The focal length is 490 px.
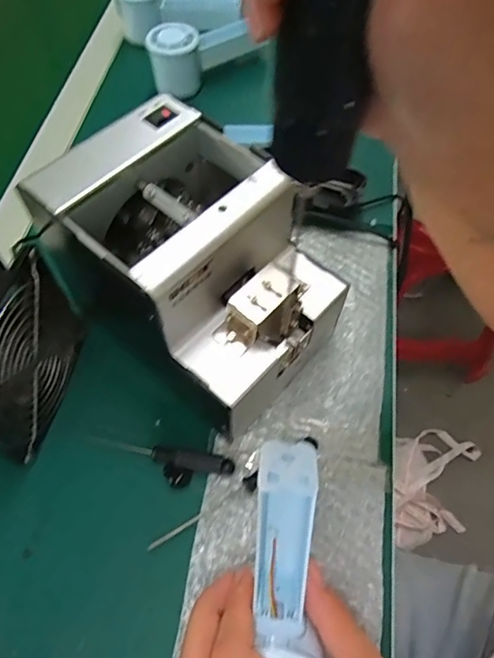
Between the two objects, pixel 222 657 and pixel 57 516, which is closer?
pixel 222 657

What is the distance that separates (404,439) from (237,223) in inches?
37.07

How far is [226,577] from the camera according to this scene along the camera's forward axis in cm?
27.4

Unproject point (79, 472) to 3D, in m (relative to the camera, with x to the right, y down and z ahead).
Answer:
(-0.121, 0.103, 0.356)

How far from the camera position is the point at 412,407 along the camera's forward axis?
1136mm

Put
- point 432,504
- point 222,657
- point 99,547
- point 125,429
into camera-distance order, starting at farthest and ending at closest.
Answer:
point 432,504
point 125,429
point 99,547
point 222,657

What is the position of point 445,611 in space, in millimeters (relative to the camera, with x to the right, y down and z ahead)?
(189, 269, 471)

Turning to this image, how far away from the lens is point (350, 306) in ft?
1.367

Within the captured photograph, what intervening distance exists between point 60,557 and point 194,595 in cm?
9.5

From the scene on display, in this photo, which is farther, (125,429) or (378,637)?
(125,429)

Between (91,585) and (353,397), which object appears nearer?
(91,585)

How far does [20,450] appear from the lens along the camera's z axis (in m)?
0.347

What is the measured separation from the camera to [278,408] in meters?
0.378

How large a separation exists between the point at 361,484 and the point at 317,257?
204mm

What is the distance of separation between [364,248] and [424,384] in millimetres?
795

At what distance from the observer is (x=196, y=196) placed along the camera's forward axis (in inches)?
14.91

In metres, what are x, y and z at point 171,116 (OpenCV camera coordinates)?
(-0.050, -0.141, 0.329)

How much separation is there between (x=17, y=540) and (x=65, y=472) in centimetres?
5.1

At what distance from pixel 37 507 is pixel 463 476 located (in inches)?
38.09

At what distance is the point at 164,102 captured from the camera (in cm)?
33.4

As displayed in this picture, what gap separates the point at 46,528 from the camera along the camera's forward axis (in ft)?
1.112

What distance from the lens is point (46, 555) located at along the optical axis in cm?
33.0

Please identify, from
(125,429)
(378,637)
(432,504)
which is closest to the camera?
(378,637)
